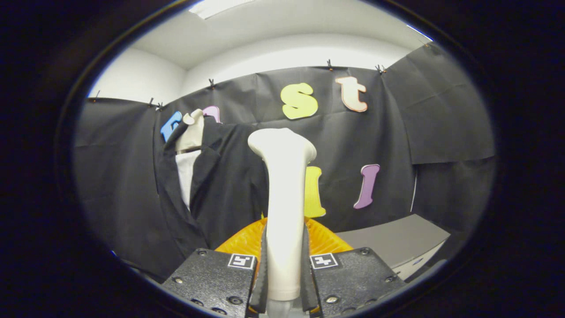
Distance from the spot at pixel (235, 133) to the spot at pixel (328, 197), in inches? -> 22.7in
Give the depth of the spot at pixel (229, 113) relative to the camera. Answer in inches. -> 30.3in
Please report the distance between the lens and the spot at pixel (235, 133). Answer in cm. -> 34.3cm
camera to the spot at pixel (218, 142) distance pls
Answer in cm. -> 32.8cm
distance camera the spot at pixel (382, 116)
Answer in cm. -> 65.0cm
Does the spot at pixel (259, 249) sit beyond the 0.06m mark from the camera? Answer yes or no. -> Yes
